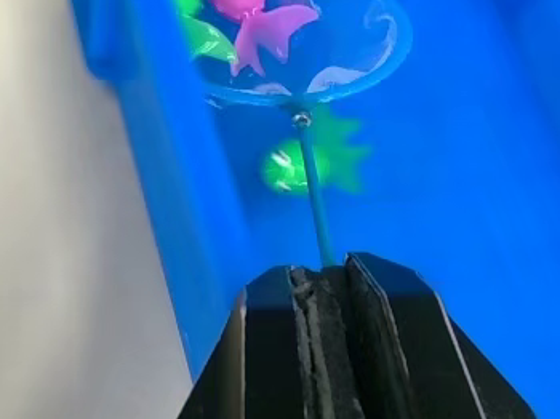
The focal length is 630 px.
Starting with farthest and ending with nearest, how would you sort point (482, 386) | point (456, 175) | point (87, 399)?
point (456, 175), point (87, 399), point (482, 386)

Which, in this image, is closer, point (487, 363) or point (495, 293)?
point (487, 363)

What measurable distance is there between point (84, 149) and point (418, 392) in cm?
16.1

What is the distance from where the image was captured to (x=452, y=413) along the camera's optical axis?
2.34 inches

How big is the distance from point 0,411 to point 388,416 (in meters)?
0.132

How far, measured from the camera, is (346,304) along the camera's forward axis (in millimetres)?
80

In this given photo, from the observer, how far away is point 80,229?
7.35 inches

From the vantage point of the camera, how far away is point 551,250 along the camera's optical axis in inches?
9.10

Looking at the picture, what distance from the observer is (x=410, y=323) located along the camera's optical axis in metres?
0.068

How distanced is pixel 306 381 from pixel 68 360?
124 millimetres

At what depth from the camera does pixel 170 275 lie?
0.176 meters

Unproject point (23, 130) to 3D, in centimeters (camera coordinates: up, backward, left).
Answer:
(2.4, -19.6, 8.0)

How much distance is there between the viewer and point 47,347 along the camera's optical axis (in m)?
0.169

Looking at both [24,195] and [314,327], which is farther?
[24,195]

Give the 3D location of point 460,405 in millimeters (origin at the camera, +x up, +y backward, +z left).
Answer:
(-19, -60, -18)

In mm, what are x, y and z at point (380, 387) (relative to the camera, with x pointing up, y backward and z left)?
(-19, -65, -10)

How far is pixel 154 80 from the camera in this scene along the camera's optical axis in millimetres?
148

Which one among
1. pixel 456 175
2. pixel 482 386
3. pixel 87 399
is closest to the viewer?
pixel 482 386

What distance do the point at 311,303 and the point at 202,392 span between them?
0.020 meters

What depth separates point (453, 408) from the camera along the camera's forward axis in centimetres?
6.0

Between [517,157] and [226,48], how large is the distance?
12.5 centimetres

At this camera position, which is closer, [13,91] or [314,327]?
[314,327]

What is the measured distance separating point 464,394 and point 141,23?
123 mm
